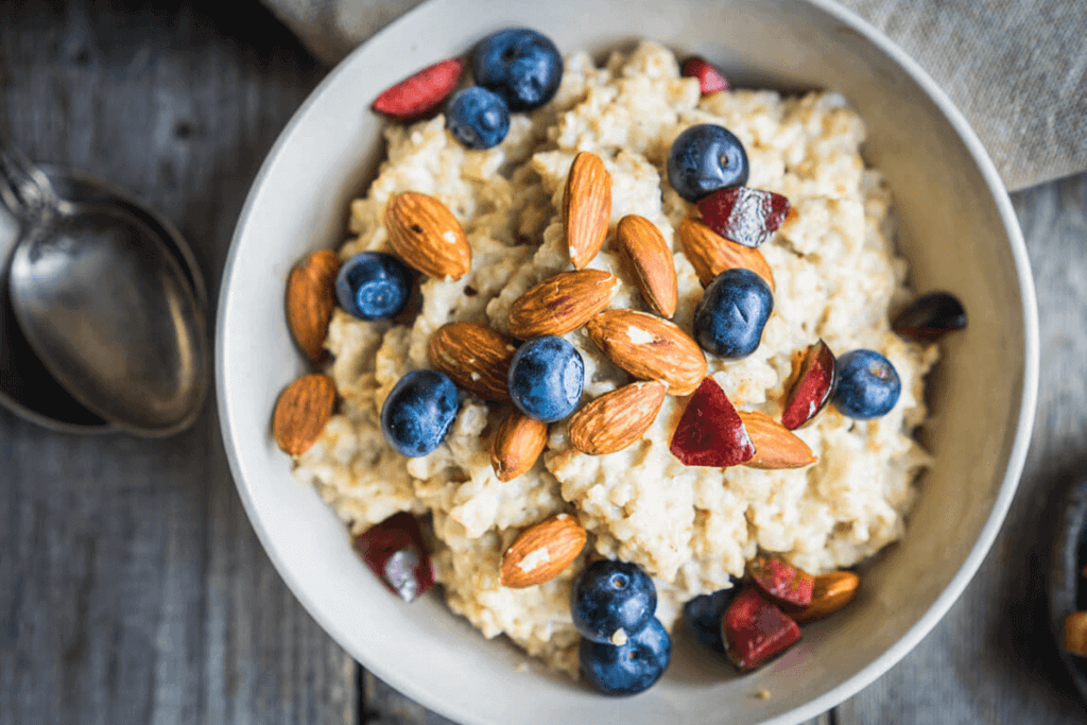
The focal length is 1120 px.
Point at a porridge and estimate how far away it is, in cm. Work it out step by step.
Position in the image: (635, 477)
Opposite edges: (340, 511), (887, 211)
Span in the image = √((887 − 340)² + (511 − 211)²) = 624 px
Physical span ≈ 12.0 cm
Depth = focal length × physical span / span in the image = 1120 × 12.0 / 624 = 21.5 cm
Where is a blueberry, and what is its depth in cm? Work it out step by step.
Position in the image: (518, 67)
Opposite edges: (473, 50), (557, 84)
Span in the image = √((557 − 473)² + (84 − 50)²) = 91 px
Physical span ≈ 1.8 cm
Depth = focal length × physical span / span in the image = 1120 × 1.8 / 91 = 22.2 cm
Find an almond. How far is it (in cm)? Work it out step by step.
Position in the image: (649, 348)
Opposite edges: (590, 320), (705, 376)
Span in the image = √((705 − 590)² + (376 − 320)²) = 128 px
Physical span ≈ 2.2 cm
Depth = focal length × physical span / span in the image = 1120 × 2.2 / 128 = 19.2 cm
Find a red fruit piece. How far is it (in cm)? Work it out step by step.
Position in the image: (743, 214)
Opposite edges: (697, 210), (787, 213)
Span in the image = √((787 − 697)² + (213 − 210)²) = 90 px
Physical span ≈ 1.6 cm
Depth = focal length × physical span / span in the image = 1120 × 1.6 / 90 = 19.9 cm
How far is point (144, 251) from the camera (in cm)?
26.2
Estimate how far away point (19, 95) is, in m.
0.274
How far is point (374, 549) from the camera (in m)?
0.222
